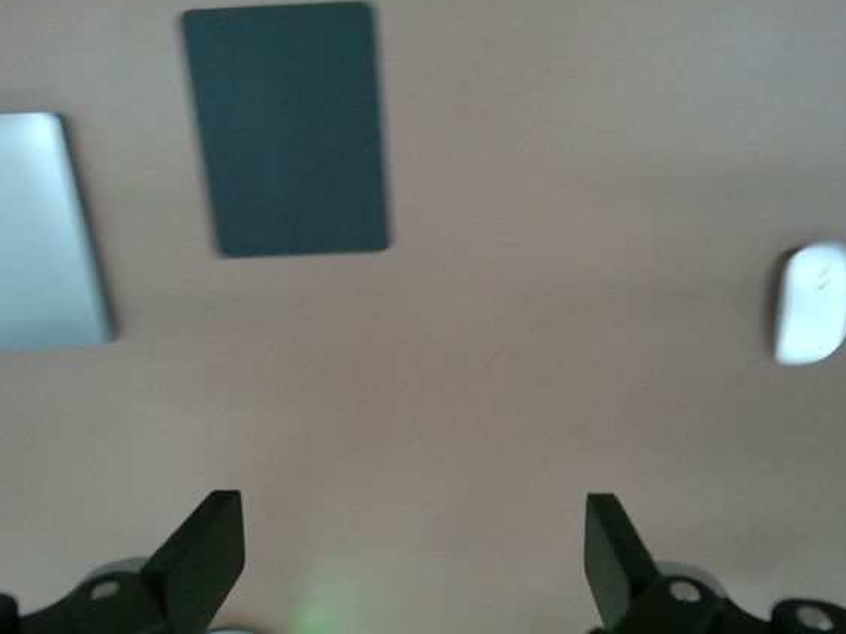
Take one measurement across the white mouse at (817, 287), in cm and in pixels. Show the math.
True span: about 11.3 cm
Opposite edges: (812, 362), (821, 243)
Apparent span = sqrt((821 - 812)^2 + (362 - 243)^2) = 119 px
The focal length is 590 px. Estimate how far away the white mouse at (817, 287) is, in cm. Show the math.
Depth = focal length * true span / apparent span = 590 * 11.3 / 119 = 56.0 cm
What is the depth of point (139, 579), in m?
0.11
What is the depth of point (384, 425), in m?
0.59
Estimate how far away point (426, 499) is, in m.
0.62
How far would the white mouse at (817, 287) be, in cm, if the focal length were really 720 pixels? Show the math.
Depth = focal length * true span / apparent span = 720 * 11.3 / 119 = 68.4 cm
